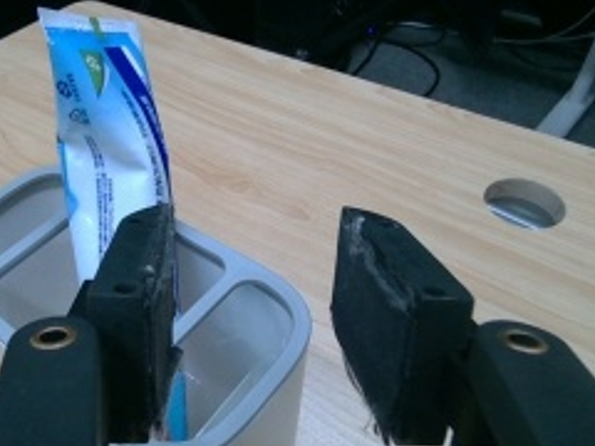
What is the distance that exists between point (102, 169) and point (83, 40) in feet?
0.146

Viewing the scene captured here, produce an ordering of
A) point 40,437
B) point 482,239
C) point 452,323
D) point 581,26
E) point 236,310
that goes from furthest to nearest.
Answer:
1. point 581,26
2. point 482,239
3. point 236,310
4. point 452,323
5. point 40,437

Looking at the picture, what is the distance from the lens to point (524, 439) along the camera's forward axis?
0.059 metres

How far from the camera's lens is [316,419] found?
0.271m

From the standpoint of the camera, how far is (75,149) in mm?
188

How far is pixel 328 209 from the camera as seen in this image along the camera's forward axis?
378 mm

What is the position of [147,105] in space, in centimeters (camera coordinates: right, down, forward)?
(-5.4, -4.3, 19.0)

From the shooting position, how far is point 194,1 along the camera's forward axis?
1449 mm

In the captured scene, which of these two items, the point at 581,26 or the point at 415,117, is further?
the point at 581,26

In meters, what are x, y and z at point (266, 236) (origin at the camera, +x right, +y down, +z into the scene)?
(-0.021, 0.009, 0.357)

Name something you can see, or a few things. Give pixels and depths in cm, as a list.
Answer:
- pouch (102,122): 17.5 cm

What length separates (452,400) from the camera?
78mm

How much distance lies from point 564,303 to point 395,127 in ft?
0.598

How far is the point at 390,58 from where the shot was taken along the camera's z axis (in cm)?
178.8

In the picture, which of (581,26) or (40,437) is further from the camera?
(581,26)

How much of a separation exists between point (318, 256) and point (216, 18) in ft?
4.265

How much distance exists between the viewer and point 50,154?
1.350 feet

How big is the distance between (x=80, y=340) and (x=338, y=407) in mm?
230
